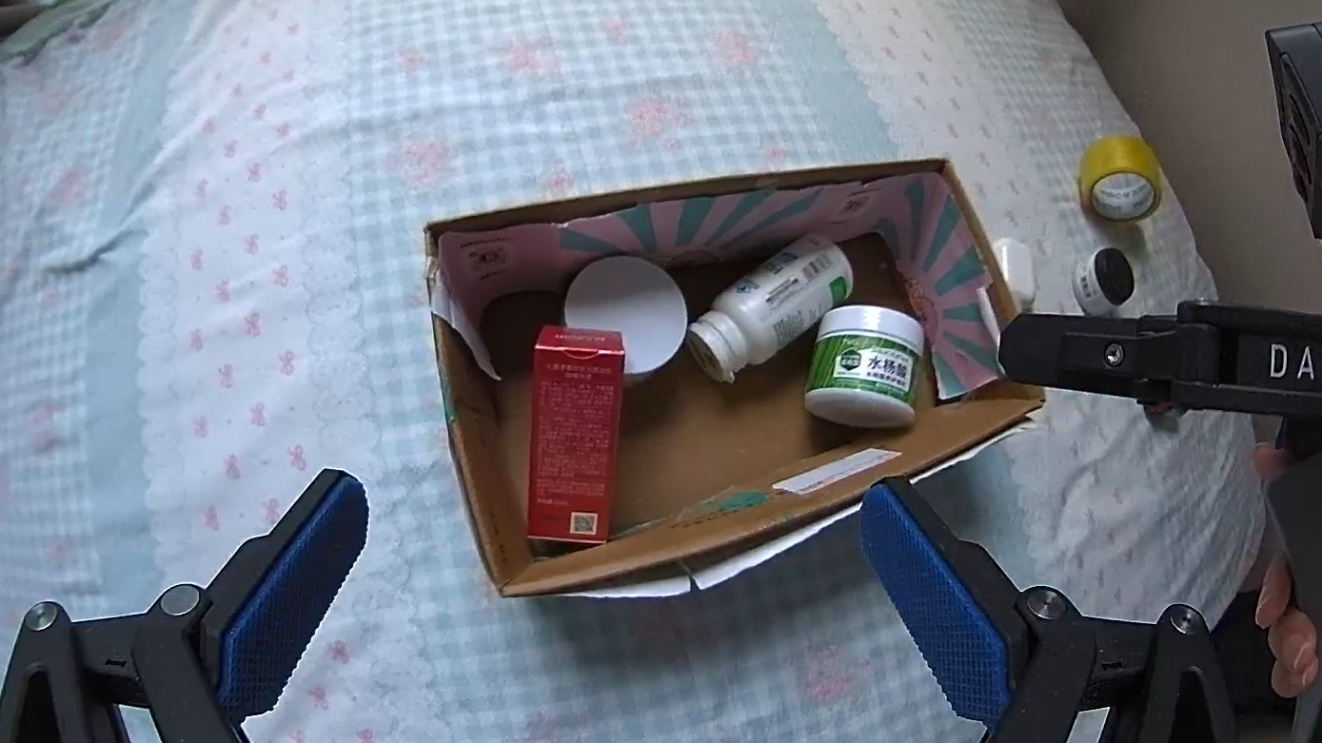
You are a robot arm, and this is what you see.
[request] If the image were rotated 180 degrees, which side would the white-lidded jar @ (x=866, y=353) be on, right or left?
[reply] left
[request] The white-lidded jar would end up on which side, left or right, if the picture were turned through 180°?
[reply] left
